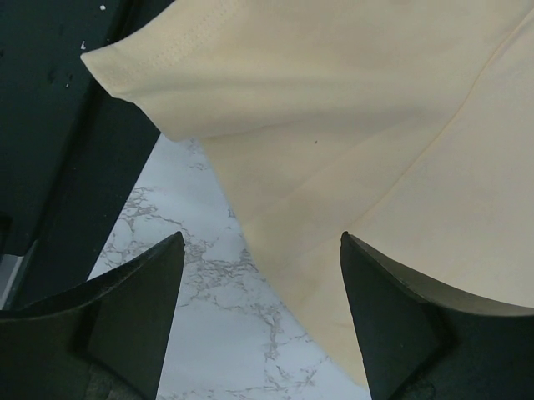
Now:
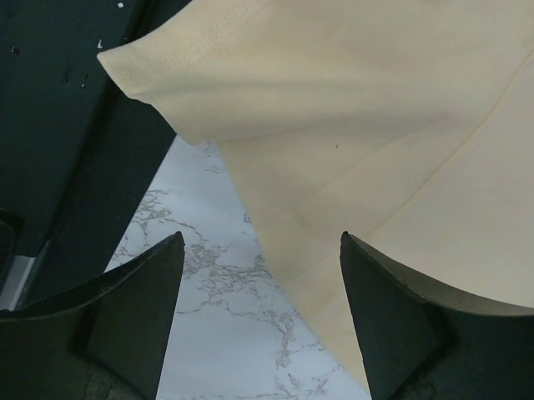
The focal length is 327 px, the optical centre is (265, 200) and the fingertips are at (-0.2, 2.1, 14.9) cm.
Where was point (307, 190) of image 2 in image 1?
[289, 184]
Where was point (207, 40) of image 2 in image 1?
[188, 40]
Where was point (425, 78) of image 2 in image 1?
[398, 75]
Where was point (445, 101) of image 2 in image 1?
[418, 96]
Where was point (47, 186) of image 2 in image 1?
[34, 185]
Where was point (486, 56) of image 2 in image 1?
[455, 52]
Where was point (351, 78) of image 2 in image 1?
[328, 76]
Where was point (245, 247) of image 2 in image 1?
[231, 241]
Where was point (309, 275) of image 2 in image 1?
[294, 267]
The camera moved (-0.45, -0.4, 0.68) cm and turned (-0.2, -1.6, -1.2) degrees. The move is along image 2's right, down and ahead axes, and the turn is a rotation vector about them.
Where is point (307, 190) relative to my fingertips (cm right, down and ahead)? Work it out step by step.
Same point in image 1: (289, 184)
Lens distortion: small
With the camera's turn undone = (289, 184) rotated by (0.2, 1.6, 1.2) degrees = (299, 183)
Disparity in x = 299 - 307 = -8 px, too small to triangulate
Estimated depth ~ 19.7 cm
Right of the camera = (x - centre x) * depth / focal length = (307 - 265) * 19.7 / 327 = 2.5 cm
Down from the camera = (y - centre y) * depth / focal length = (190 - 200) * 19.7 / 327 = -0.6 cm
Offset = (right, down, depth) - fingertips = (2.5, -0.6, 19.7) - (-0.2, 2.1, 14.9) = (2.7, -2.7, 4.8) cm
Would the fingertips close on that exact spot? no
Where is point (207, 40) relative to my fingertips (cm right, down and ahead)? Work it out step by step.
Same point in image 1: (188, 40)
Lens distortion: small
With the camera's turn undone = (188, 40) rotated by (0.2, 1.6, 1.2) degrees = (201, 38)
Disparity in x = 201 - 207 = -6 px, too small to triangulate
Estimated depth ~ 15.0 cm
Right of the camera = (x - centre x) * depth / focal length = (207 - 265) * 15.0 / 327 = -2.7 cm
Down from the camera = (y - centre y) * depth / focal length = (40 - 200) * 15.0 / 327 = -7.3 cm
Offset = (right, down, depth) - fingertips = (-2.7, -7.3, 15.0) - (-0.2, 2.1, 14.9) = (-2.5, -9.4, 0.1) cm
Would the fingertips close on that exact spot? no
